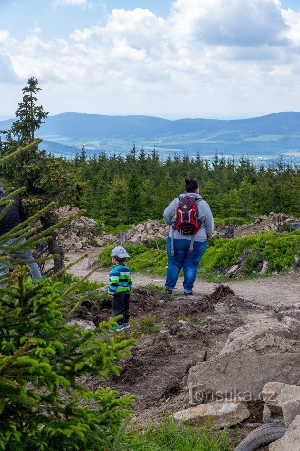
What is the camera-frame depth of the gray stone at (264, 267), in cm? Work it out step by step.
Edges: (266, 261), (261, 275)
Real span parallel to the image plane ≈ 40.0 cm
Span in pixels = √((266 − 261)² + (275 − 261)²) = 15 px
Focal length ≈ 460 px
Depth = focal length × real span / span in pixels = 460 × 40.0 / 15 = 1226.7 cm
